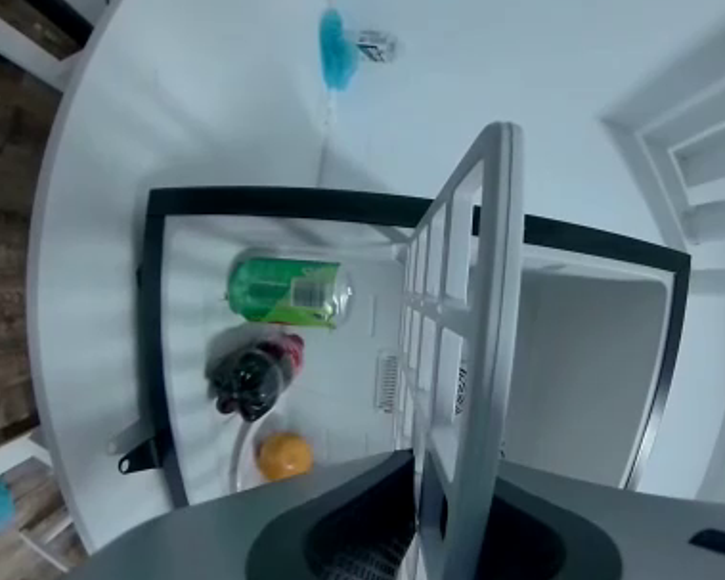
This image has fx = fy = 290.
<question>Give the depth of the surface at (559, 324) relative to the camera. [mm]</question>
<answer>~314 millimeters</answer>
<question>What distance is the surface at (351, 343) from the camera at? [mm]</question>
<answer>~403 millimeters</answer>
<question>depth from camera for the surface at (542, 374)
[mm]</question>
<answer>~346 millimeters</answer>
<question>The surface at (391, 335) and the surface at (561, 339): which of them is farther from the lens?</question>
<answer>the surface at (391, 335)</answer>
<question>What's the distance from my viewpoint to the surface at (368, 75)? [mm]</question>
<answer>~684 millimeters</answer>
